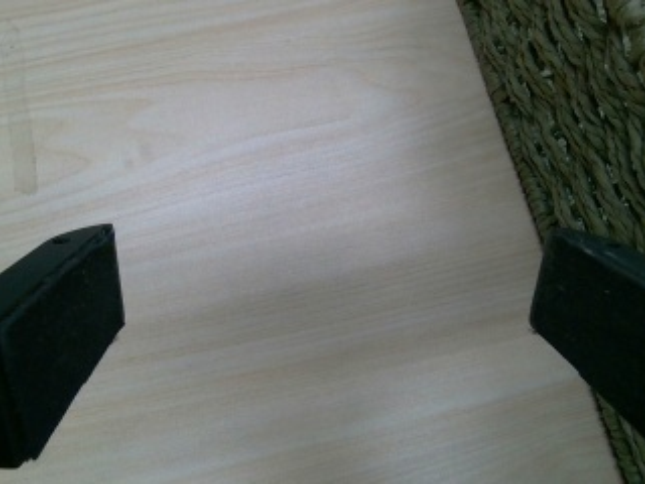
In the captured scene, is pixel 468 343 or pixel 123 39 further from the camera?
pixel 123 39

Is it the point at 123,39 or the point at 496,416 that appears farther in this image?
the point at 123,39

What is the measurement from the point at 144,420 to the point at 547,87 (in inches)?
7.48

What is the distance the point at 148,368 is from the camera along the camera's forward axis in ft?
0.53

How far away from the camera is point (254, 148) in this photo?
18.4cm

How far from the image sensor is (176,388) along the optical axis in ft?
0.52

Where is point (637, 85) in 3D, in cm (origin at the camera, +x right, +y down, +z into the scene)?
(8.8, -4.4, 12.7)

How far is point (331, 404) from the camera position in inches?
6.36

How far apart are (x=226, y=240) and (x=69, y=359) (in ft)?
0.34

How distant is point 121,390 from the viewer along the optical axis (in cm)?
15.8

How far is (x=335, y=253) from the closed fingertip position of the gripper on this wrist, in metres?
0.06

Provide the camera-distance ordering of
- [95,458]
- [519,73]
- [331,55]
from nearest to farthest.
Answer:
1. [95,458]
2. [519,73]
3. [331,55]

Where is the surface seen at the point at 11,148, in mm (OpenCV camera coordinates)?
(-133, -40, 178)

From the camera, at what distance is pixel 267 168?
18.3cm

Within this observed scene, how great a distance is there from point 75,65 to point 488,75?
7.23 inches

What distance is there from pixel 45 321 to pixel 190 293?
10.4 cm

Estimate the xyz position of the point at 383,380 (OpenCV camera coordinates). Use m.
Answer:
(0.023, 0.052, 0.165)

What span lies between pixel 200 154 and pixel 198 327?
72 millimetres

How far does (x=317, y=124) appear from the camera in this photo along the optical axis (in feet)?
0.62

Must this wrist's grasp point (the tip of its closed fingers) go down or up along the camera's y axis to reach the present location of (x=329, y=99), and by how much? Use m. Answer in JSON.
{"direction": "up", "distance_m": 0.064}

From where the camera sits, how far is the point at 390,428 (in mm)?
161

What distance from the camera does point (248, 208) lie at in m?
0.18

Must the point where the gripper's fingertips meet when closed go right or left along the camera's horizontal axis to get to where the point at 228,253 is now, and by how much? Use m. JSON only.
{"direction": "left", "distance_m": 0.041}

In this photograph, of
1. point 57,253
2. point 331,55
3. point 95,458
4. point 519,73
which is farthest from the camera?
point 331,55

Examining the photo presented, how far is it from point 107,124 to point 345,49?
11.0cm

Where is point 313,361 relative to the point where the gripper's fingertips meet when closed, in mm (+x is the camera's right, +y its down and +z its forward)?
(-7, 43, 53)
